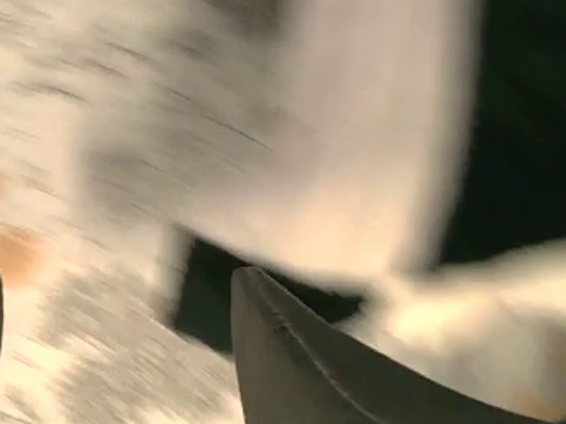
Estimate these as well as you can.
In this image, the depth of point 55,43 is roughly 13.8 in.
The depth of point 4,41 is 13.4 in.
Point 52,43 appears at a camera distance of 13.8 in.
